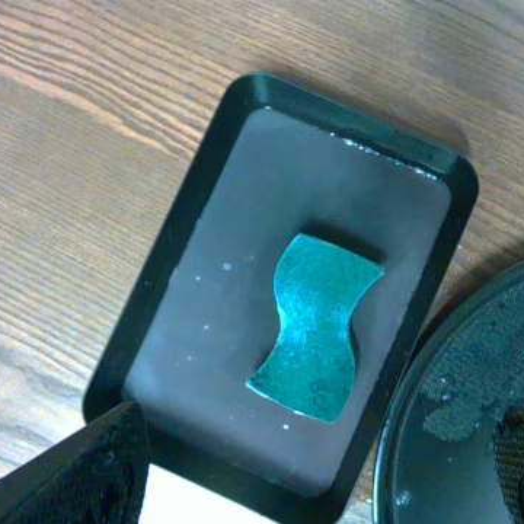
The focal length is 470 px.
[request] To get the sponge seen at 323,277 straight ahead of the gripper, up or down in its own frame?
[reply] The gripper should go down.
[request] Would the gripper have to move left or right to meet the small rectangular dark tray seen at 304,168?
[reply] Left, that's it.
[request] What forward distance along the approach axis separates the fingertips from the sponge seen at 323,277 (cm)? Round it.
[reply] About 22 cm.
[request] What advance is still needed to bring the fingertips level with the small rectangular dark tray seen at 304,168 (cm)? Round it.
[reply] Looks like 29 cm.
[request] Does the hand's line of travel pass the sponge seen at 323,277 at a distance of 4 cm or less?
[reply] no
